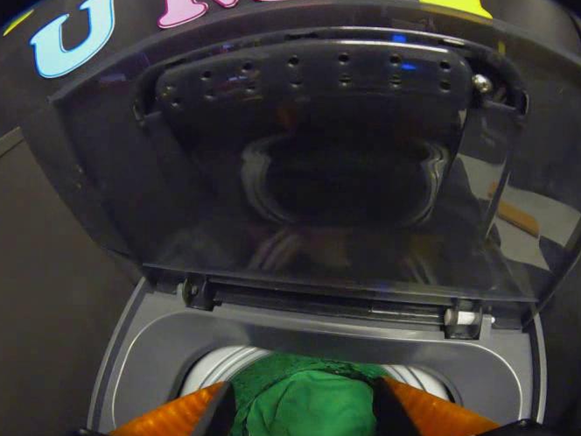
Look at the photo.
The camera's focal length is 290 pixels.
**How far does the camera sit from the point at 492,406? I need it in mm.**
About 135 mm from the camera.

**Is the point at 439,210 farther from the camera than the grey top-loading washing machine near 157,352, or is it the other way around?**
The grey top-loading washing machine near 157,352 is further away.

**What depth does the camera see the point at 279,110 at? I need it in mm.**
Around 126 mm.

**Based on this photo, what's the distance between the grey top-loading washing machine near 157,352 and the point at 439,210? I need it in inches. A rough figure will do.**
approx 12 in

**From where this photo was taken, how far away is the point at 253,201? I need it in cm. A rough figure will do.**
I'd say 18 cm.

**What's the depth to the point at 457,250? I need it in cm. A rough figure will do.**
Around 16 cm.

